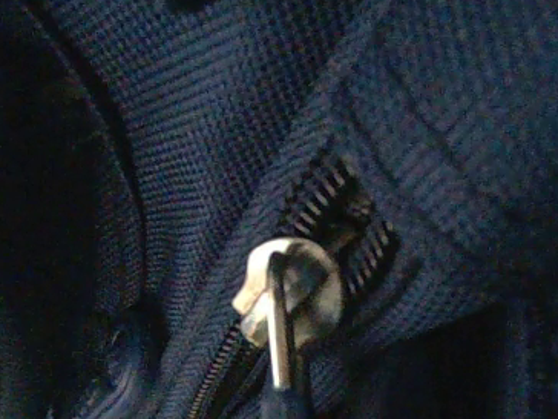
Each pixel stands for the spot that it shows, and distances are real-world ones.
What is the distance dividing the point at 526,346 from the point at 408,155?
2.4cm

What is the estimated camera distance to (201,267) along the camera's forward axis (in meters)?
0.11

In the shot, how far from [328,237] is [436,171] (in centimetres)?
2.4

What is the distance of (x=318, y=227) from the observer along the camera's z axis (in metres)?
0.08

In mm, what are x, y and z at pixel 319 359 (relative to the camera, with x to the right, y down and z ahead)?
(6, 21, 82)

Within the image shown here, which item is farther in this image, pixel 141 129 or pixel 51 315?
pixel 51 315

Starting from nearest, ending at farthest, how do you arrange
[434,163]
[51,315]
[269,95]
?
[434,163]
[269,95]
[51,315]

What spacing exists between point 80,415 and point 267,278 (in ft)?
0.26

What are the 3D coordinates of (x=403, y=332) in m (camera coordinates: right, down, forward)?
(0.016, 0.015, 0.073)

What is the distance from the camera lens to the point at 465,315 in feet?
0.22

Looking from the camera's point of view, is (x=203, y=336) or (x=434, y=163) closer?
(x=434, y=163)

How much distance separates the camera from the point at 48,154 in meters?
0.12

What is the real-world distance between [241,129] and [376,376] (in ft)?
0.14

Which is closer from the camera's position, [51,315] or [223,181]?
[223,181]

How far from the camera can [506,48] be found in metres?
0.05

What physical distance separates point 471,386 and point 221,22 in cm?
5.7

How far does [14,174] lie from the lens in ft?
0.41

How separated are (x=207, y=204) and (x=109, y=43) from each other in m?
0.03

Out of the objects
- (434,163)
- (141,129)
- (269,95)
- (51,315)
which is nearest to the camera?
(434,163)

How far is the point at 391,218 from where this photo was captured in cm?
6.5

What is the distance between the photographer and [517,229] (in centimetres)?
6.0

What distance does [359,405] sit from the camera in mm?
69

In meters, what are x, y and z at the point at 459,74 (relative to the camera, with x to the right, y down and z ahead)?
(0.018, -0.013, 0.058)
